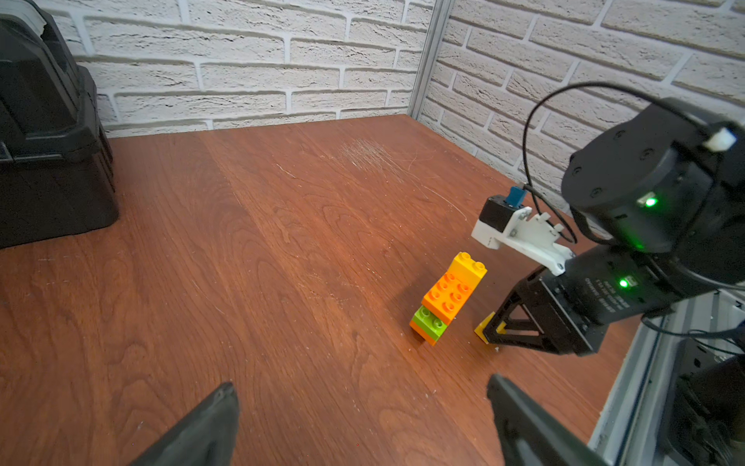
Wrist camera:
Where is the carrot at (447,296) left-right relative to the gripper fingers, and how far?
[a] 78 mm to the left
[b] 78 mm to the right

b

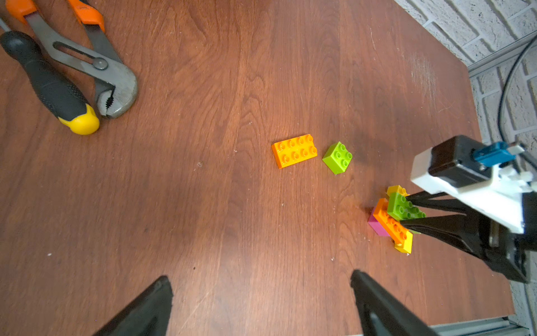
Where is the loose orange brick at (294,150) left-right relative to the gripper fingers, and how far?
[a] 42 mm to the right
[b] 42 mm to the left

a

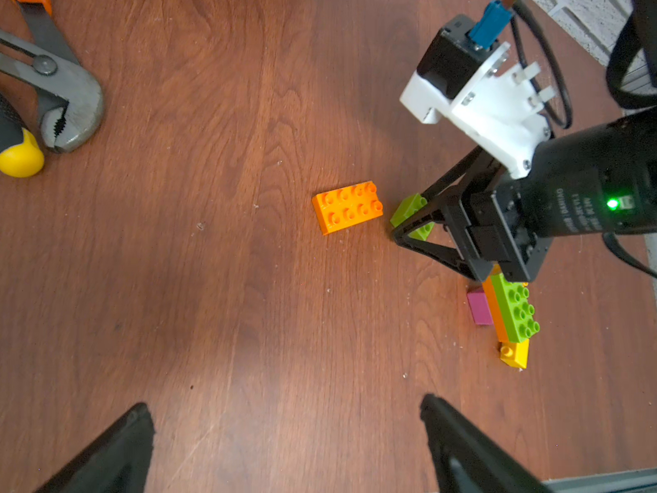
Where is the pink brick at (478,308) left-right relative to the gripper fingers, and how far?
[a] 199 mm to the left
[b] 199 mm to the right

b

